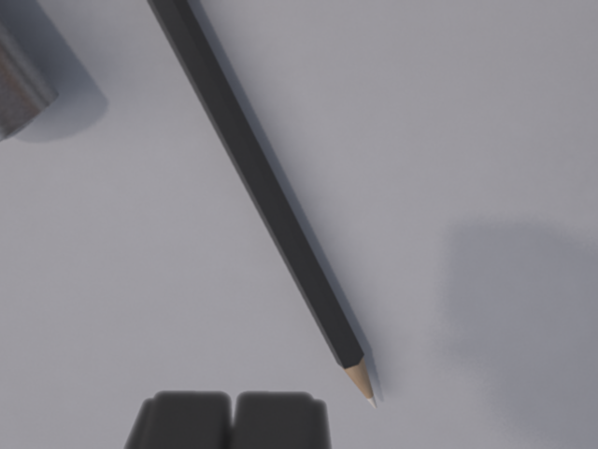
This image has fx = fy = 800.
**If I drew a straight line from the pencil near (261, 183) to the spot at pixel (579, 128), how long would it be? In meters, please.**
0.07 meters

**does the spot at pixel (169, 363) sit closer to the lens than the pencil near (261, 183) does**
no

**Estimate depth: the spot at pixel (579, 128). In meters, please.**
0.17 meters

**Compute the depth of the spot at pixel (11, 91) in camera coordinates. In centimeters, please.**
15 centimeters

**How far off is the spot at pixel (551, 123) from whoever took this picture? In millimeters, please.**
169 millimeters

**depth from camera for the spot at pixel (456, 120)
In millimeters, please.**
169 millimeters

